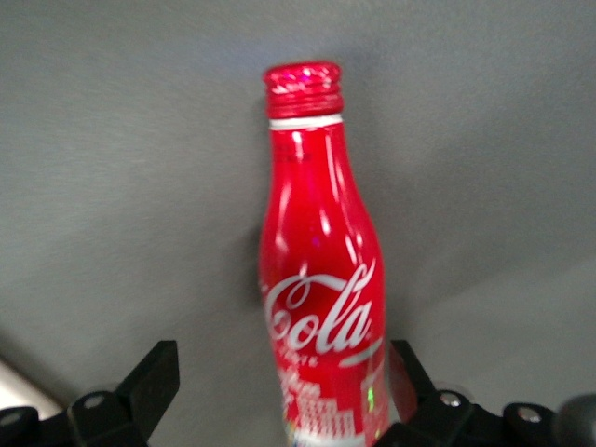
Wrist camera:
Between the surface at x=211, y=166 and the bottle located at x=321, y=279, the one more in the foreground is the bottle located at x=321, y=279.
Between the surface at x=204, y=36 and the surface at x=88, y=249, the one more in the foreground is the surface at x=204, y=36.
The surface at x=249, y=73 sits 139 mm from the camera.
